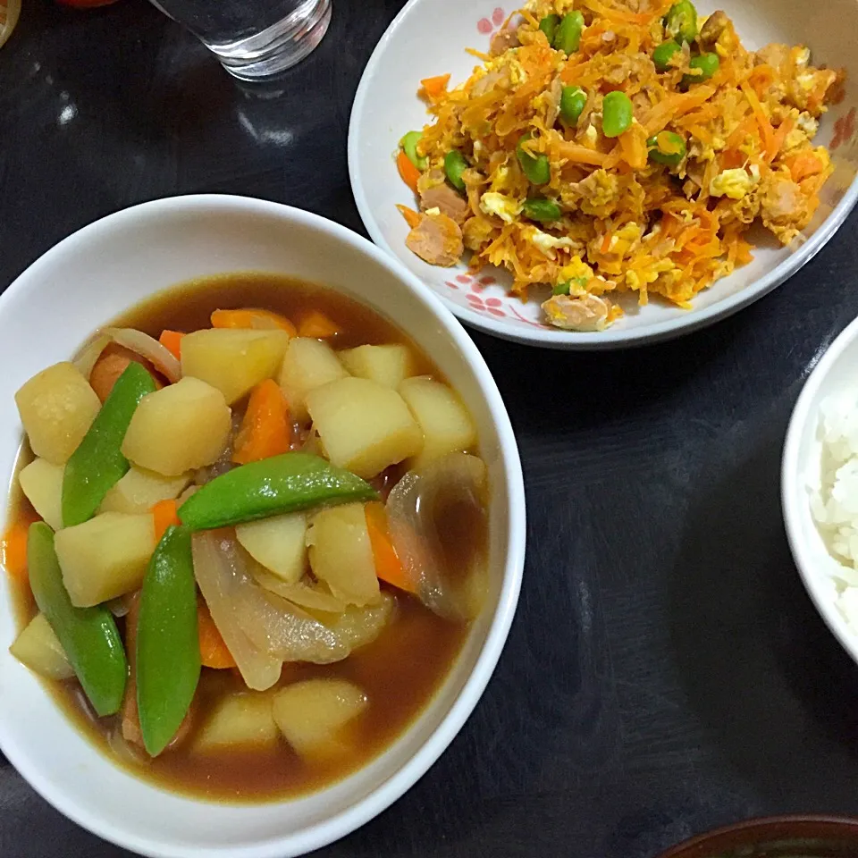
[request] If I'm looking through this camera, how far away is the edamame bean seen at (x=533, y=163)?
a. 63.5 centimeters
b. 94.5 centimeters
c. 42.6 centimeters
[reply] c
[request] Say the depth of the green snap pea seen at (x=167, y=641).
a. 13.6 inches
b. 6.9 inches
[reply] a
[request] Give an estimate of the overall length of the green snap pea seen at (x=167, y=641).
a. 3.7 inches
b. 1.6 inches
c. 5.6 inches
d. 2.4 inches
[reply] d
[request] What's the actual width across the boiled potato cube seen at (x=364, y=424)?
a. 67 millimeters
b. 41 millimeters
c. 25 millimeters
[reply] c
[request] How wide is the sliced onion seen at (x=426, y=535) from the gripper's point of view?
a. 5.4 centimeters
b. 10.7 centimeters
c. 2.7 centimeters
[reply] c
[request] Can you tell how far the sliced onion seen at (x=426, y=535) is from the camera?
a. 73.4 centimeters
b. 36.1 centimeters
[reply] b
